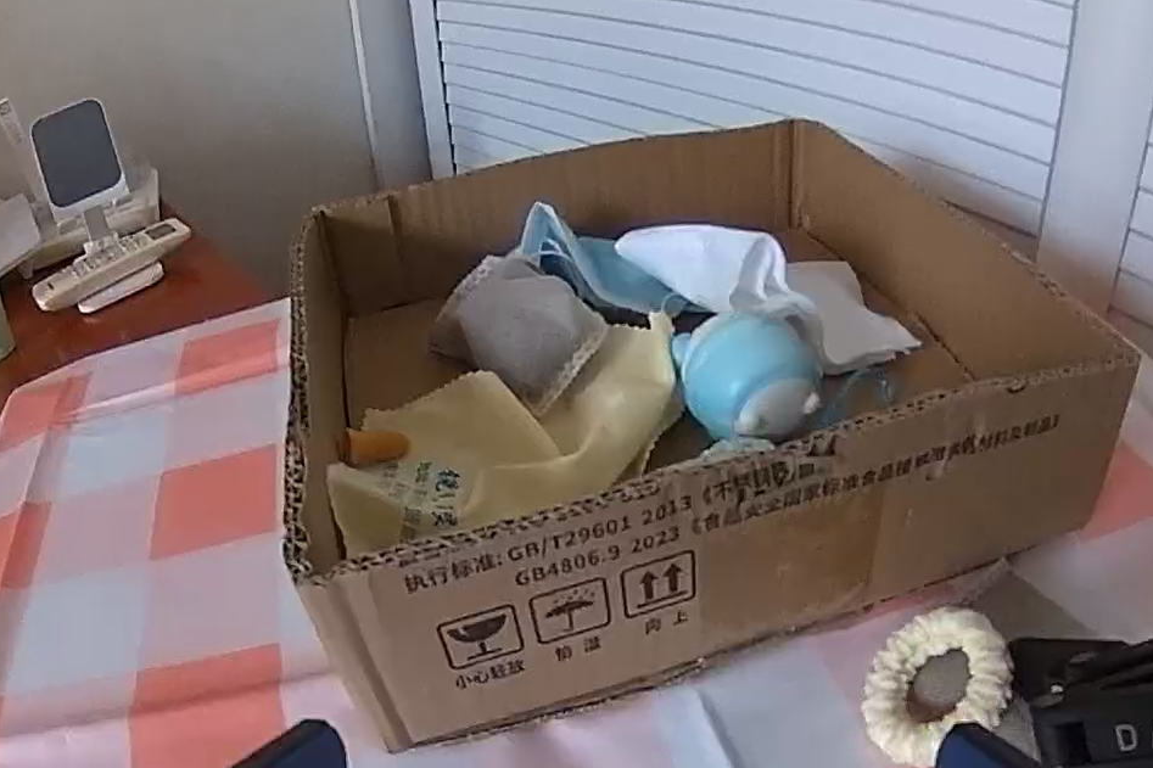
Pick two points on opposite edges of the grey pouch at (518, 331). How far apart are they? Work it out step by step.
True size ≈ 4.3 cm
Opposite edges: (493, 373), (551, 277)
Size in pixels = √((551 - 493)² + (373 - 277)²) = 112 px
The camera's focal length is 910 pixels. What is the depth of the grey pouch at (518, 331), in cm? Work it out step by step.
Depth = focal length × true size / size in pixels = 910 × 4.3 / 112 = 34.9 cm
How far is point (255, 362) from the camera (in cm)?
41.1
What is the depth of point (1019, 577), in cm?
28.7
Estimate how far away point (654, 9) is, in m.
0.64
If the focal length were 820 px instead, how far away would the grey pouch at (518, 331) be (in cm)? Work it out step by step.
Depth = focal length × true size / size in pixels = 820 × 4.3 / 112 = 31.5 cm
